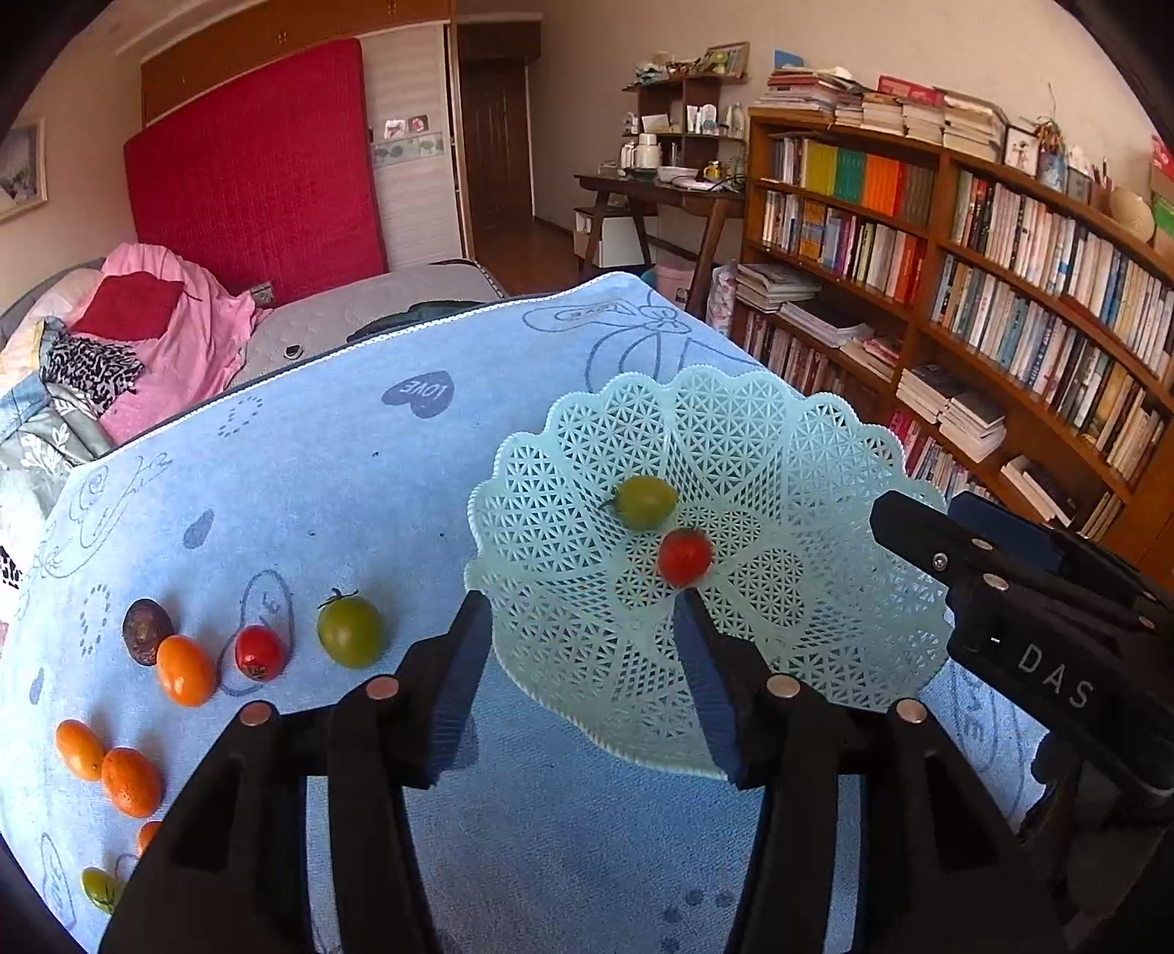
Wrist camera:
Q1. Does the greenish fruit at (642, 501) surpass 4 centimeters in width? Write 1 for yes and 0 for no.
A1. 0

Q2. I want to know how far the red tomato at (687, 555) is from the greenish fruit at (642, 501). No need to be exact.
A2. 4 centimeters

